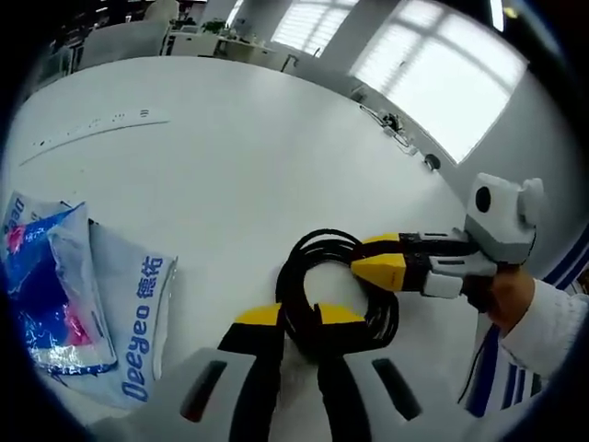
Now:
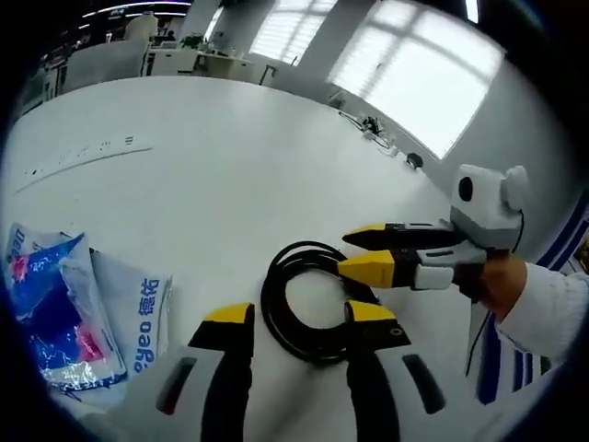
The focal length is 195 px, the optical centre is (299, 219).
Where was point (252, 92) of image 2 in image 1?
[273, 79]
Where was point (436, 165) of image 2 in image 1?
[453, 168]
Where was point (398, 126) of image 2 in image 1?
[418, 126]
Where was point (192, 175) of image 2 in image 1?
[210, 150]
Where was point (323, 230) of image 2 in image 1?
[342, 221]
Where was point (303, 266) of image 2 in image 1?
[322, 256]
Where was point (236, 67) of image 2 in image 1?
[256, 54]
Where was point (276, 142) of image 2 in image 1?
[298, 126]
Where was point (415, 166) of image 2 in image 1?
[432, 167]
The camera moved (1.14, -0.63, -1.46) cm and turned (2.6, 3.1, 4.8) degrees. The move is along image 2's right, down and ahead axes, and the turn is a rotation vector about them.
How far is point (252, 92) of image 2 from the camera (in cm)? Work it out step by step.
In image 1: (273, 79)
Lens distortion: too large to triangulate
Depth ≈ 61.3 cm
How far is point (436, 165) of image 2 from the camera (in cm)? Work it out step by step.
In image 1: (453, 168)
Lens distortion: too large to triangulate
Depth ≈ 152.1 cm
